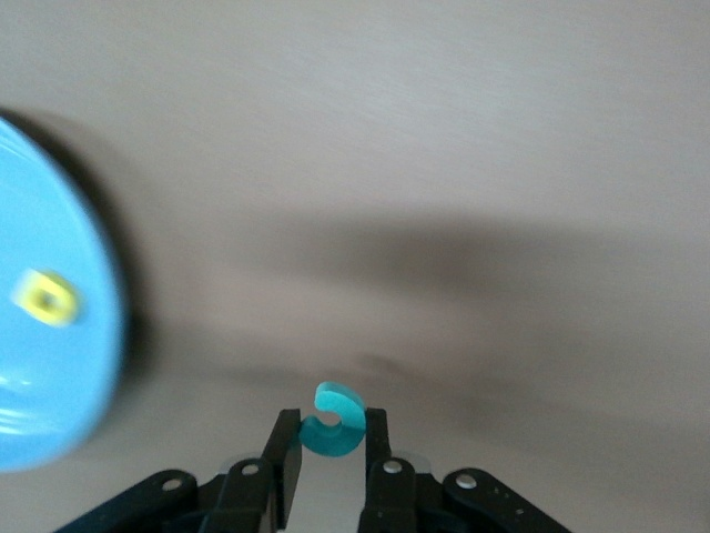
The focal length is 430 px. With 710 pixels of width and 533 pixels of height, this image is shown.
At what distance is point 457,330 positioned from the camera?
198mm

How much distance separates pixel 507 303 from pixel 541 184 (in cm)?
5.3

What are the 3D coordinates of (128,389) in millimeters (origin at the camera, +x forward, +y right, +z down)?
(235, -127, 65)

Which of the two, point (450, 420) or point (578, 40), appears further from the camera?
point (450, 420)

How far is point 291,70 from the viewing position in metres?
0.183

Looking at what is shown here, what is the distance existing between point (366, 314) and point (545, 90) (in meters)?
0.121

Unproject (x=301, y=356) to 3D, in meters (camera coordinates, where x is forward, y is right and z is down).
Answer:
(0.214, -0.029, 0.043)

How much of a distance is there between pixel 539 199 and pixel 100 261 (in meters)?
0.194

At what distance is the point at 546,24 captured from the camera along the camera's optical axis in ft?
0.536

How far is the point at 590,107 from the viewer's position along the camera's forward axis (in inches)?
6.60

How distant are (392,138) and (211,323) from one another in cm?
12.7

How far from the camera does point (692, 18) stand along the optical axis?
0.511ft

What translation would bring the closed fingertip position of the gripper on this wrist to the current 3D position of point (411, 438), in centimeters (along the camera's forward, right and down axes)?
(5.1, 3.7, 2.1)

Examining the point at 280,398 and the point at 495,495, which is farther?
the point at 280,398

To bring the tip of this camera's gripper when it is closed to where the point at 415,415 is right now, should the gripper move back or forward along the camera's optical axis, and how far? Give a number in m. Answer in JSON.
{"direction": "forward", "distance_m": 0.048}

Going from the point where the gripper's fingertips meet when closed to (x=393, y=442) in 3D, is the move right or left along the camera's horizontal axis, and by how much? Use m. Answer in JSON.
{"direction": "right", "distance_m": 0.028}

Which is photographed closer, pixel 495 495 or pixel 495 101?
pixel 495 495

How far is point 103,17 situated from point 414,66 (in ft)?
0.461

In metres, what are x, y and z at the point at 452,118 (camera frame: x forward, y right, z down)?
(0.177, 0.039, -0.063)

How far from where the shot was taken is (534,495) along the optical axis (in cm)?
21.2

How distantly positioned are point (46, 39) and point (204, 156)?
0.296ft

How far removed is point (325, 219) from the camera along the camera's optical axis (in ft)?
0.643

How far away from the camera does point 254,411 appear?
0.741 feet

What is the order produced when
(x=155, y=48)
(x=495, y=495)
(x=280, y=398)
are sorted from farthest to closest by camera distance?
1. (x=280, y=398)
2. (x=155, y=48)
3. (x=495, y=495)

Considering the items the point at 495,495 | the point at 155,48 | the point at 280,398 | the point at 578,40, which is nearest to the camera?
the point at 495,495

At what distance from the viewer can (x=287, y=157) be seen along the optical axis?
19.2 cm

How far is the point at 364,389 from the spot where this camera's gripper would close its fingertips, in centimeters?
5.1
